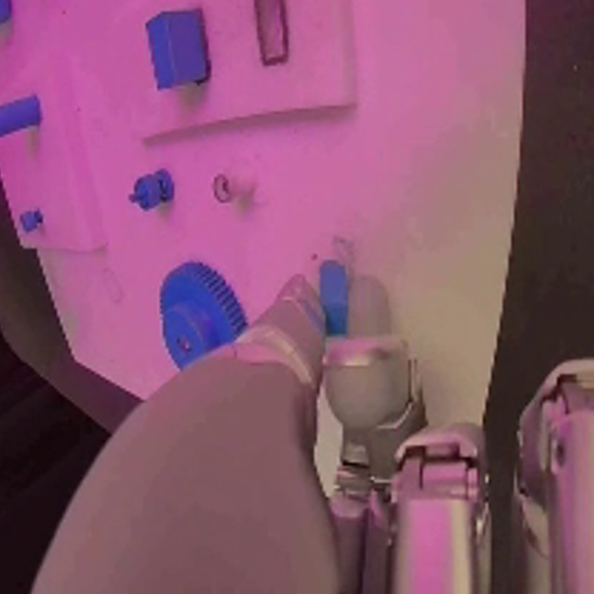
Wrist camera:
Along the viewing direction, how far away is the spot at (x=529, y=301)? 11.9 cm.
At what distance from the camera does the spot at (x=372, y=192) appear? 13.7 cm.
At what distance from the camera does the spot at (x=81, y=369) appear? 38.1 cm.
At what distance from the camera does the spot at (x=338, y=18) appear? 11.6 cm.
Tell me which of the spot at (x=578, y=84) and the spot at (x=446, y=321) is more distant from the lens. The spot at (x=446, y=321).
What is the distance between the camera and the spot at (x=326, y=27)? 11.8 cm.
